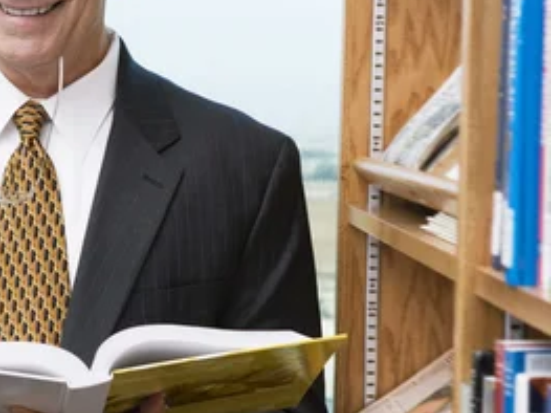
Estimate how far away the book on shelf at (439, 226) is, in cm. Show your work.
Opposite edges: (422, 224), (456, 239)
Real span ≈ 3.7 cm
Span in pixels = √((456 − 422)² + (239 − 224)²) = 37 px
Focal length ≈ 1610 px
Depth = focal length × real span / span in pixels = 1610 × 3.7 / 37 = 161.0 cm
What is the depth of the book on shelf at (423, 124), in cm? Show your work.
Opposite edges: (461, 70), (384, 161)
Real span ≈ 12.9 cm
Span in pixels = √((461 − 384)² + (161 − 70)²) = 119 px
Depth = focal length × real span / span in pixels = 1610 × 12.9 / 119 = 174.5 cm
